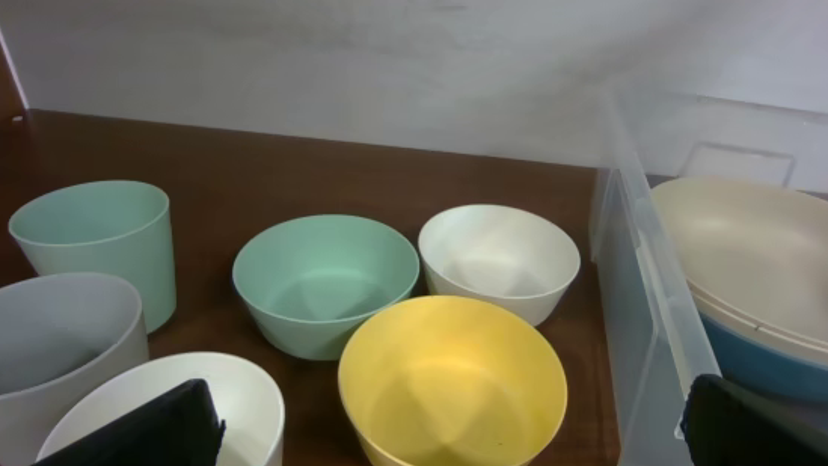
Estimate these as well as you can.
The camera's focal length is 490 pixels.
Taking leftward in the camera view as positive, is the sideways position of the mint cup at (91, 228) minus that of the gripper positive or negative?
positive
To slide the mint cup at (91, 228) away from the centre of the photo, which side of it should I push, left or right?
right
